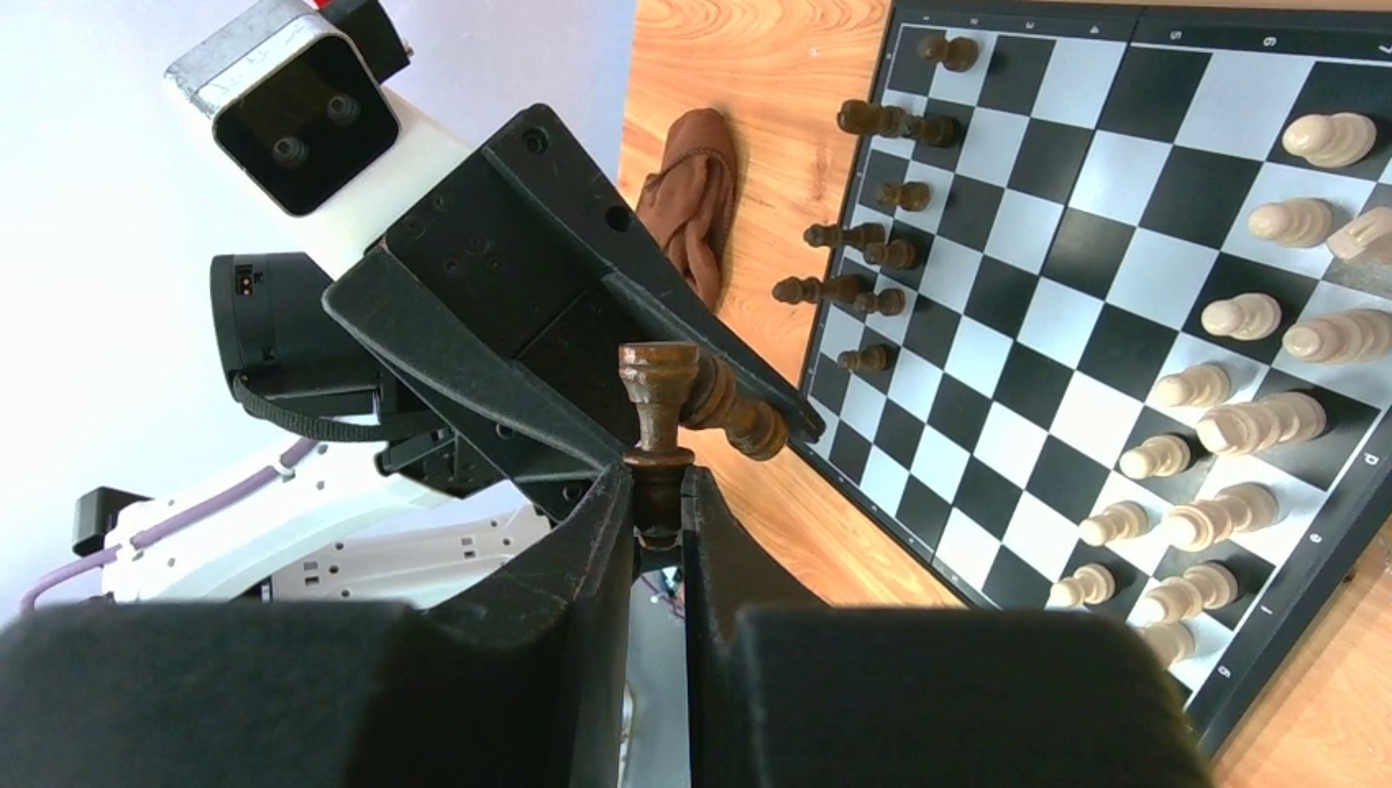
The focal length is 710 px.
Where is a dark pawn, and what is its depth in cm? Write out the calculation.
Location: (867, 360)
Opposite edges: (839, 357), (892, 357)
Apparent span = 892 - 839 = 53 px
Actual span ≈ 3.1 cm
Distance = focal length · actual span / apparent span = 710 · 3.1 / 53 = 41.5 cm
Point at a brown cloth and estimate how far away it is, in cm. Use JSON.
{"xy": [688, 192], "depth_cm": 54.5}
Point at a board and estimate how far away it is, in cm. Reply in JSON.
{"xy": [1123, 107], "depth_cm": 27.8}
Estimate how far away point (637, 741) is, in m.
0.788
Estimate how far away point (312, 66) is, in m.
0.177
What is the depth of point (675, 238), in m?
0.578
